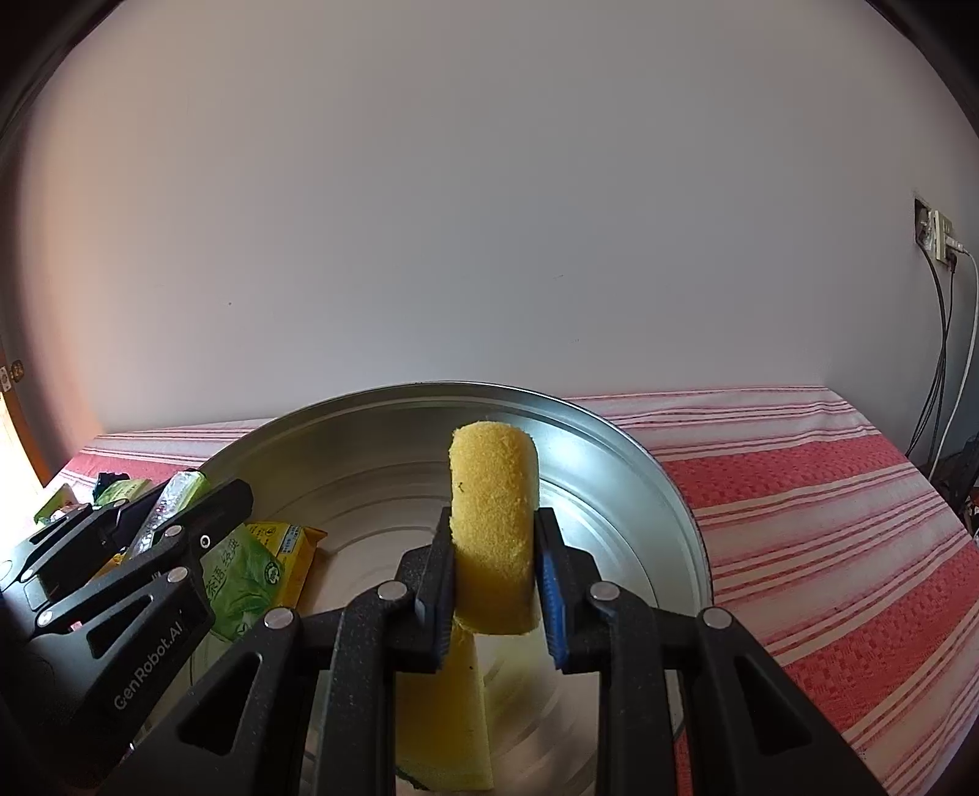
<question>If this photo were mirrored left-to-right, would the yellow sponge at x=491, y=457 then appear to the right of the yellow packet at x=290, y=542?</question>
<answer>no</answer>
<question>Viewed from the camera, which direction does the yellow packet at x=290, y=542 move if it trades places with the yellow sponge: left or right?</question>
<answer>right</answer>
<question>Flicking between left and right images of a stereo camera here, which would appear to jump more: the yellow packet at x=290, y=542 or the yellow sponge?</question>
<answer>the yellow sponge</answer>
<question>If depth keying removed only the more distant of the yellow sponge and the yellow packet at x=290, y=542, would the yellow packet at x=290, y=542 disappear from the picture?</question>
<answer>yes</answer>
